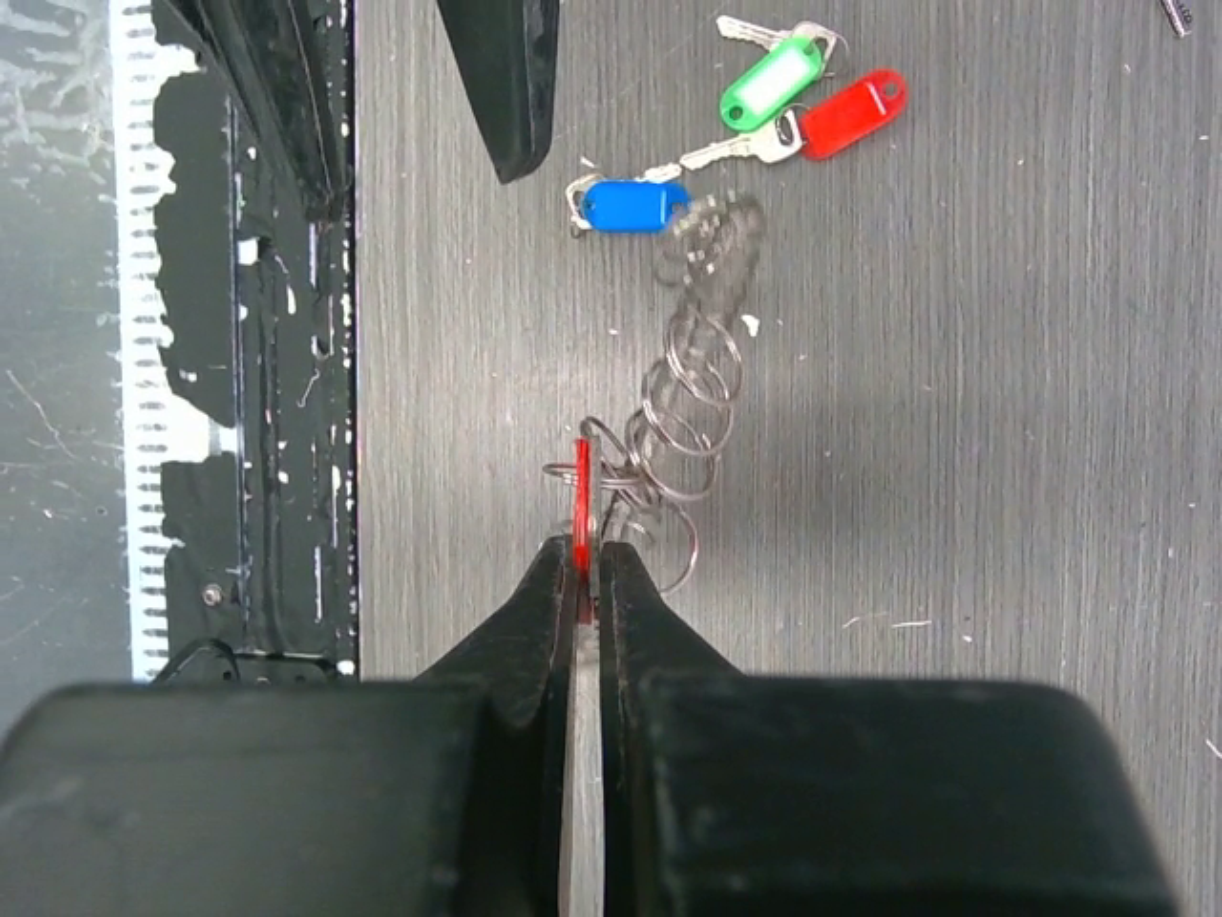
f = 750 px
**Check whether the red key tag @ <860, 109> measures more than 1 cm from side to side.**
yes

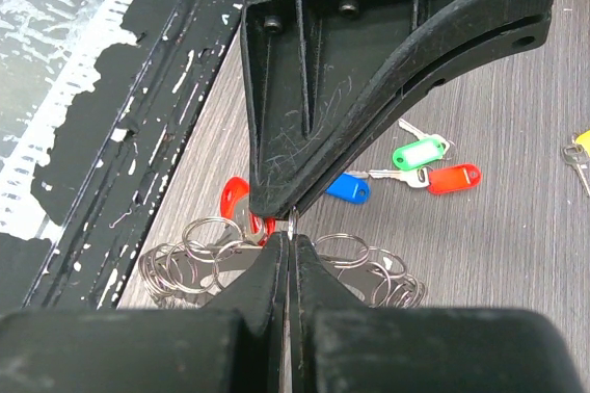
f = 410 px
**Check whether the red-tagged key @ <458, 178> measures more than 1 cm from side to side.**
yes

